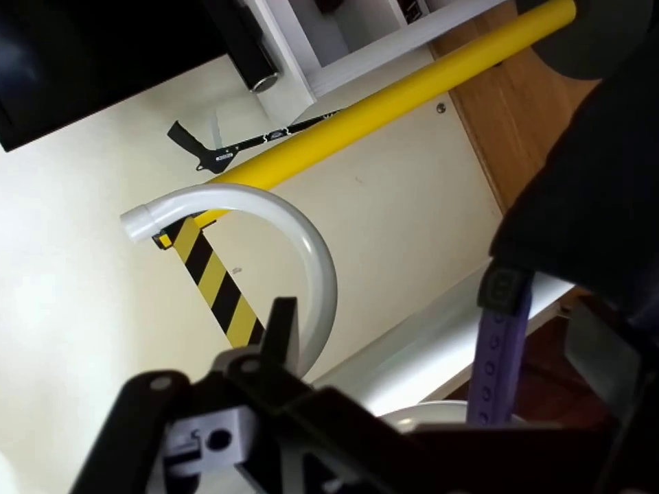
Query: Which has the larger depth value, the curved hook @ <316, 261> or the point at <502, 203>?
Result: Farther: the point at <502, 203>
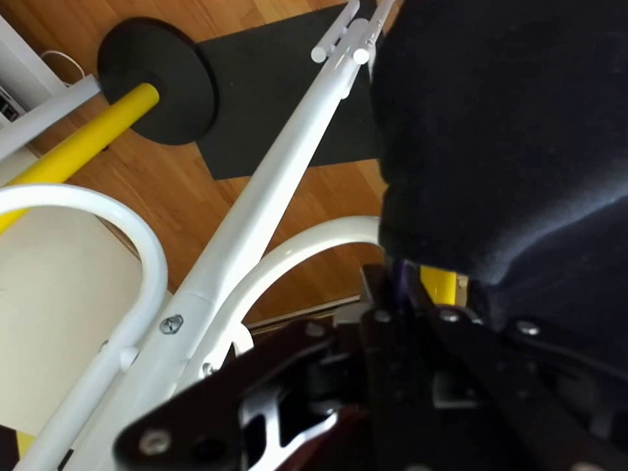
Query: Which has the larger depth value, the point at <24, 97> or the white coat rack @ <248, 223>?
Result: Farther: the point at <24, 97>
